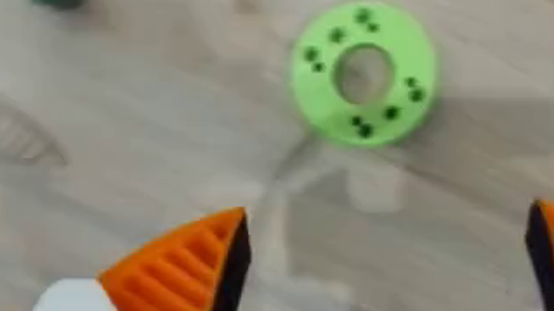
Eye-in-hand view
does point [280, 122] sit further than 20 centimeters away from the lens
(Y/N) Y
distance from camera to point [461, 178] (centimetres)? approx. 40.0 centimeters
Give me the range from the camera to point [485, 52]. Give it in centimetres. approx. 39.5 centimeters
Under 90 centimeters from the camera, point [181, 101]? (Y/N) Y
What is the depth value of point [46, 129] (centimetres)? approx. 43.0 centimeters
Less than 90 centimeters between the lens and point [6, 183]? (Y/N) Y
Tell me how far it is between point [280, 122] and point [485, 52]. Give it in centimetres. approx. 13.8 centimeters
